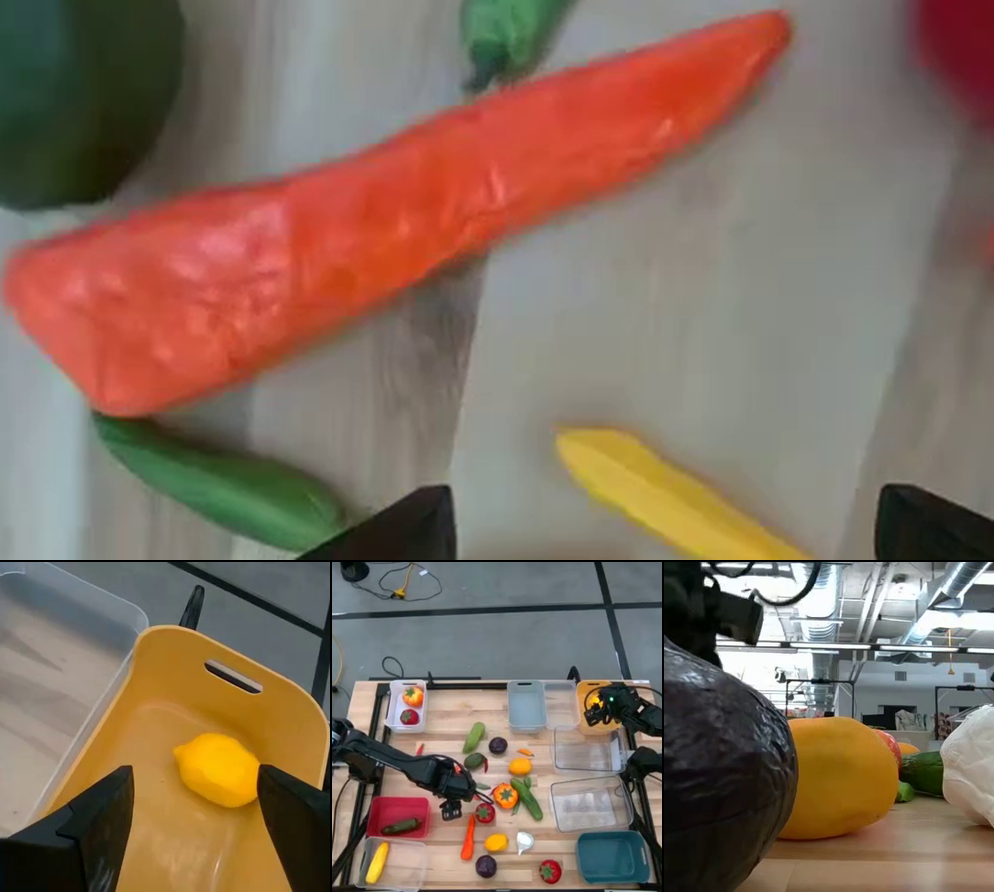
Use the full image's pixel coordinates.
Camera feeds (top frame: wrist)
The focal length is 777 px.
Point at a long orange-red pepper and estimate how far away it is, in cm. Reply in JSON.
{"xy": [397, 205], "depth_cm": 13.4}
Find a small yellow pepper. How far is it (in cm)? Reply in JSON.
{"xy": [687, 519], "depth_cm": 15.8}
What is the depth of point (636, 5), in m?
0.15
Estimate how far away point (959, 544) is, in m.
0.09
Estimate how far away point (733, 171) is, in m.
0.15
